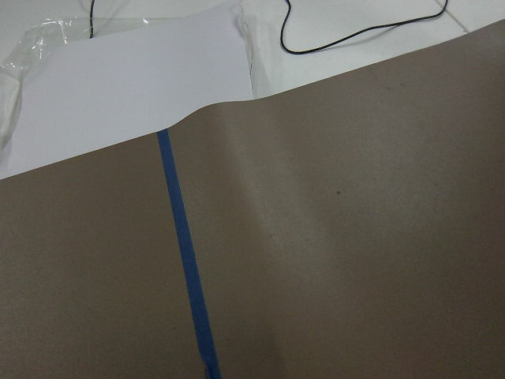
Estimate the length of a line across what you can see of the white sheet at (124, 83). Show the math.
True size ~ 32.6 cm
Edge pixels: (20, 115), (244, 47)
Size in the image = sqrt((244 - 20)**2 + (115 - 47)**2) = 234 px
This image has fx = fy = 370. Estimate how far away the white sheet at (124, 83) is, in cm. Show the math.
Distance from the camera = focal length * true size / size in the image = 370 * 32.6 / 234 = 51.5 cm
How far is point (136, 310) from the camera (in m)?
0.252
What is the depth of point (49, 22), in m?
0.613
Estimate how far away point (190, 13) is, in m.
0.596
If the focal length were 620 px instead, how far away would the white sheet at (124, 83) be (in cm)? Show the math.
Distance from the camera = focal length * true size / size in the image = 620 * 32.6 / 234 = 86.4 cm
